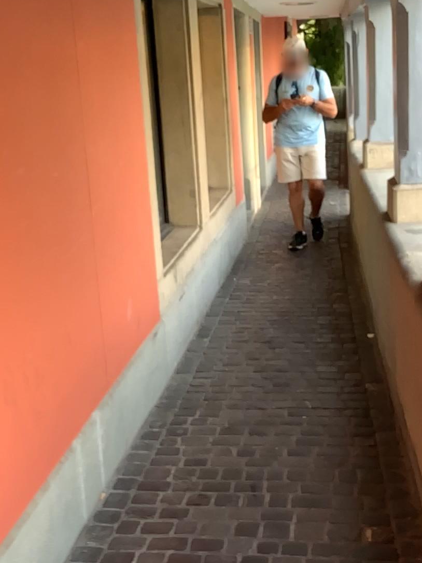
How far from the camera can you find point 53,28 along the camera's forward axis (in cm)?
257

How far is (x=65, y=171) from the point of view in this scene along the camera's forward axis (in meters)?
2.69

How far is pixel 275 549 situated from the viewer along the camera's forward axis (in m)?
2.54

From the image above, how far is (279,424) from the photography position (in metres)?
3.44

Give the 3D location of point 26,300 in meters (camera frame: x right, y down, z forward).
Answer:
(-0.52, 0.05, 2.38)

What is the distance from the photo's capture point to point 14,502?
7.35ft

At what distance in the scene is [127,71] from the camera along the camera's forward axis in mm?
3336

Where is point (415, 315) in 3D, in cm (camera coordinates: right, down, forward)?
(68, 12, 277)

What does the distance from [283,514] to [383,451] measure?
59 cm

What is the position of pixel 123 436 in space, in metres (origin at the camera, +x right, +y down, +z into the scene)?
(-0.34, 0.60, 3.22)

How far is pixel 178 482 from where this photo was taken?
2.99 meters

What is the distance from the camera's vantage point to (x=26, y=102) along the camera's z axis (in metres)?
2.37

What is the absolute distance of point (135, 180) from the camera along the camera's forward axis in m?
3.57
